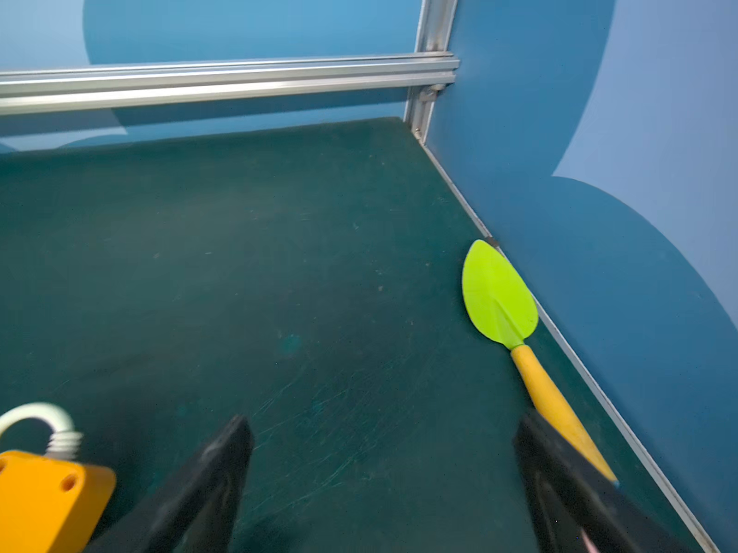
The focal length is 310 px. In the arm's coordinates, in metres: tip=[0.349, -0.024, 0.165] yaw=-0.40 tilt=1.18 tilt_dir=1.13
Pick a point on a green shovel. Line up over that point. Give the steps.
Green shovel: at (500, 297)
Going straight down, the gripper lands at: (355, 499)
Gap right in the picture ~ 0.138 m
Gap up in the picture ~ 0.158 m
Picture right, in the arm's axes = (cos(yaw), sin(yaw)) = (cos(-0.40), sin(-0.40)) = (0.921, -0.389)
Picture up, in the arm's axes = (-sin(yaw), cos(yaw)) = (0.389, 0.921)
Move = gap right * picture right + gap up * picture up = 0.138 * (0.921, -0.389) + 0.158 * (0.389, 0.921) = (0.189, 0.092) m
New position = tip + move = (0.349, -0.024) + (0.189, 0.092) = (0.538, 0.068) m
Length of the move = sqrt(0.189**2 + 0.092**2) = 0.210 m
Already lined up (within 0.02 m)? 0.210 >= 0.02, so no
